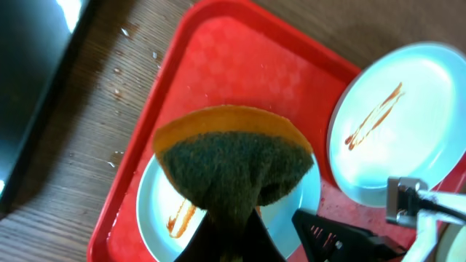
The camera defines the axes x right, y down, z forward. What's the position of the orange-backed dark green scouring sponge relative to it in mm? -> (0, 6, 76)
